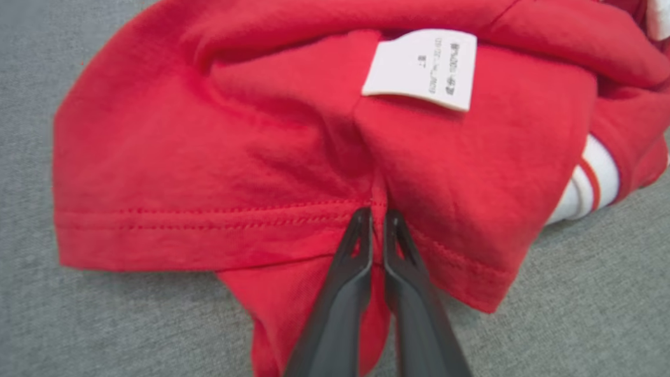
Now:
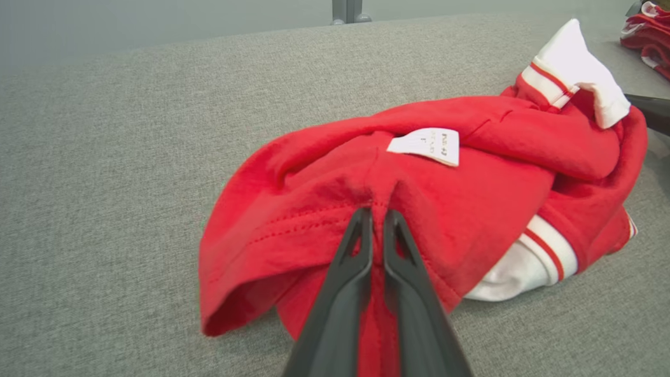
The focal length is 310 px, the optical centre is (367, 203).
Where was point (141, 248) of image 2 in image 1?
[24, 178]
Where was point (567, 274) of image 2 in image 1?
[602, 203]
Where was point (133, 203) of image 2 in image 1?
[22, 122]
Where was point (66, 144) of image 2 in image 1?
out of view
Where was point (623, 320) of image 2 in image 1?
[661, 266]
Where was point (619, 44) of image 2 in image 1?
out of view
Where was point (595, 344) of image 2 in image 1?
[628, 296]
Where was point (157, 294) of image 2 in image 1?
[39, 236]
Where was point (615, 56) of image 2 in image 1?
out of view
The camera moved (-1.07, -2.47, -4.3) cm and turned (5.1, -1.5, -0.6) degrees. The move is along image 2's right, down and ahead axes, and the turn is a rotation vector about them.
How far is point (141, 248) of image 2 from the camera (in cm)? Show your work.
In image 1: (24, 178)
Lens distortion: too large to triangulate
Depth by eye ≈ 15.9 cm
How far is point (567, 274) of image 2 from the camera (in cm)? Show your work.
In image 1: (602, 203)
Lens distortion: small
Corrected for the turn = (602, 203) rotated by (-5.1, 1.5, 0.6) degrees = (616, 234)
Shift in x = 616 − 567 = 49 px
Pixels from centre = 616 − 367 = 249 px
Depth = (focal length × move right − pixels from centre × move ahead) / shift = (310 × (-1.07) − 249 × (-4.3)) / 49 = (-331.7 − (-1070.7)) / 49 = 739 / 49 = 15.1 cm
